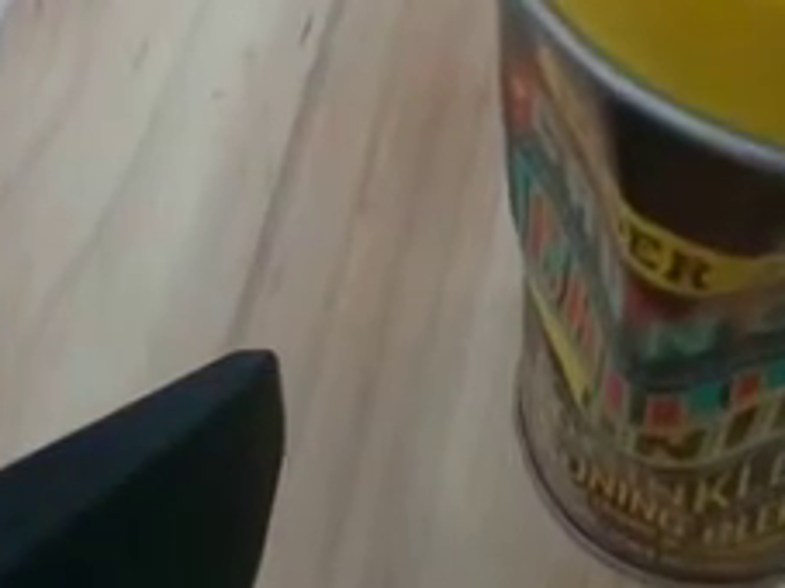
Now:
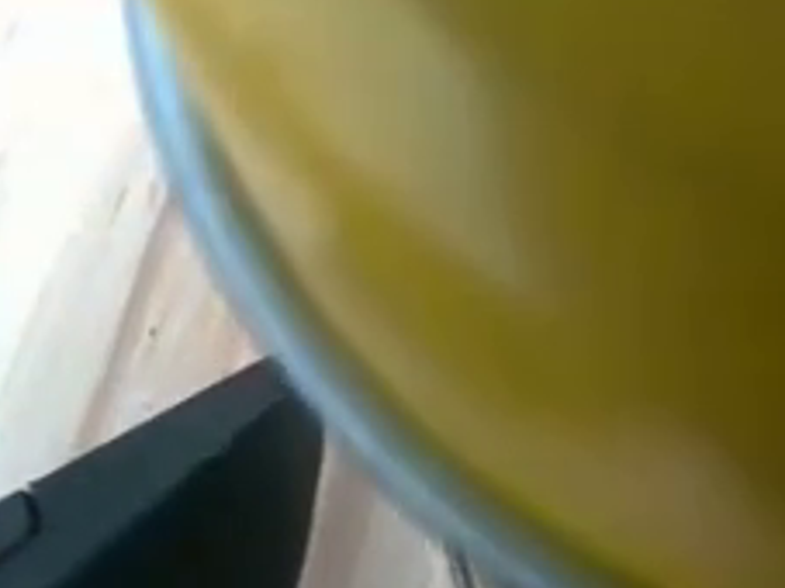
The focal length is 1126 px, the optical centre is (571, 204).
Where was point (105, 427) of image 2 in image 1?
[250, 346]
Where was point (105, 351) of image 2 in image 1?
[245, 288]
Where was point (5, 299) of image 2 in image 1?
[160, 252]
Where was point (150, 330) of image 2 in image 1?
[280, 271]
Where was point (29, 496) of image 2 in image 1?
on the gripper
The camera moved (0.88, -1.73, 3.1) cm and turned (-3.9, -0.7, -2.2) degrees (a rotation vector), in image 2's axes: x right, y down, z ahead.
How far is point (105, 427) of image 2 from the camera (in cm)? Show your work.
Match in image 1: (250, 346)
Lens distortion: small
Without the rotation = (250, 346) rotated by (3.9, 0.7, 2.2) degrees = (263, 256)
Parallax in y = 256 - 427 = -171 px
Pixels from centre = 256 - 204 = 52 px
Depth = (focal length * move down - pixels from centre * move ahead) / parallax = (1126 * (-1.73) - 52 * 3.1) / (-171) = (-1947.98 - 161.2) / (-171) = -2109.18 / (-171) = 12.3 cm
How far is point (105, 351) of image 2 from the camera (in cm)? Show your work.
Match in image 1: (245, 288)
Lens distortion: small
Without the rotation = (245, 288) rotated by (3.9, 0.7, 2.2) degrees = (259, 199)
Parallax in x = 259 - 105 = 154 px
Pixels from centre = 259 - 571 = -312 px
Depth = (focal length * move right - pixels from centre * move ahead) / parallax = (1126 * 0.88 - (-312) * 3.1) / 154 = (990.88 - (-967.2)) / 154 = 1958.08 / 154 = 12.7 cm
